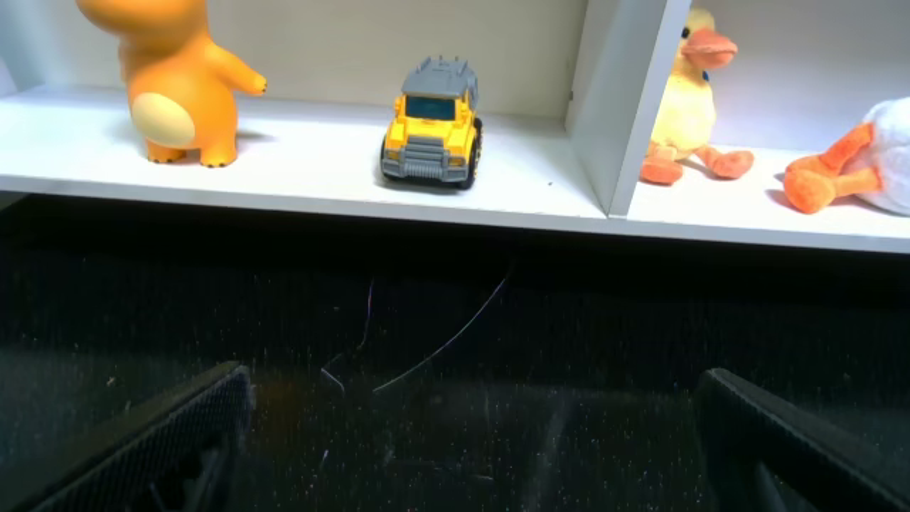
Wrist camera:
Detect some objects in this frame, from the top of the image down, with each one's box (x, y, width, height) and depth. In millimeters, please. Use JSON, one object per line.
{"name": "orange dinosaur figurine", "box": [77, 0, 190, 168], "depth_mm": 287}
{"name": "yellow duck plush toy", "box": [641, 9, 113, 176], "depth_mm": 331}
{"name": "yellow toy truck", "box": [381, 57, 102, 132], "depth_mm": 287}
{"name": "white plush toy", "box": [785, 98, 125, 118], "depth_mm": 311}

